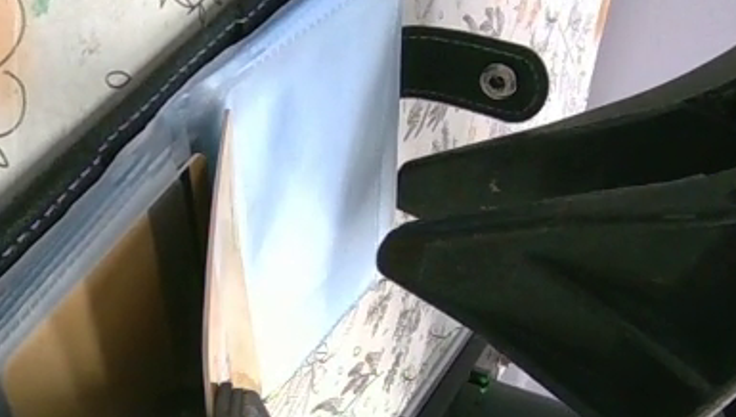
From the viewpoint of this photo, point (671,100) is 21.8 cm away.
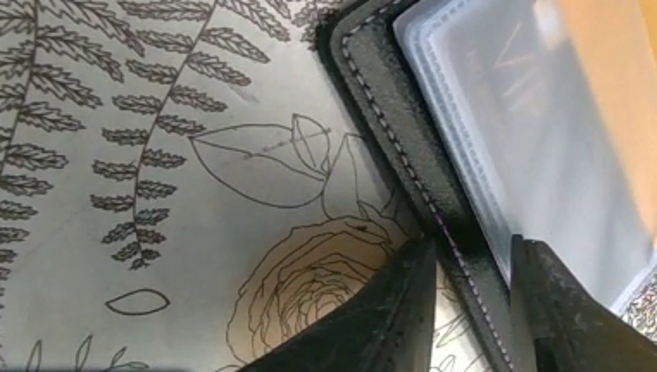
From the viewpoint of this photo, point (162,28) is 11.5 cm away.
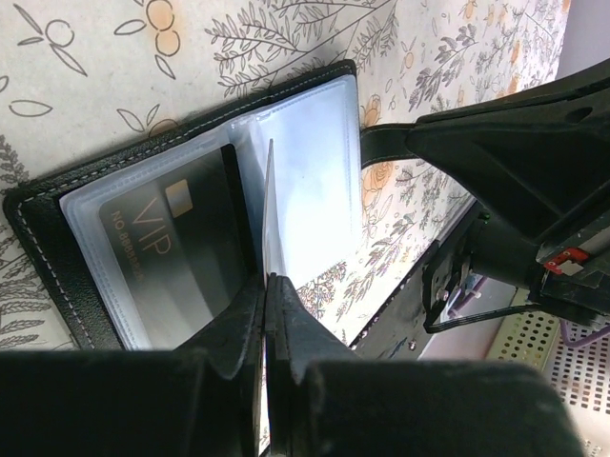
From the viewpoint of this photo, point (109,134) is 11.8 cm away.
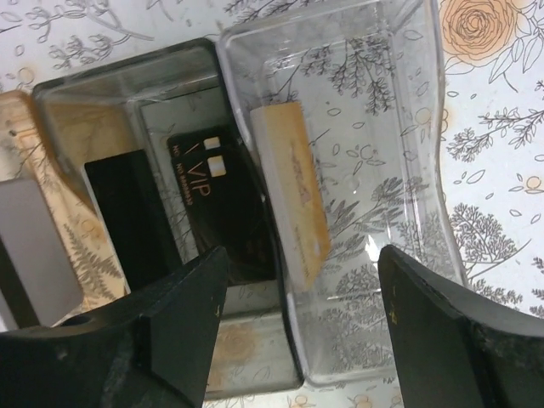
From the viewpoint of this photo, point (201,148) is 21.5 cm away.
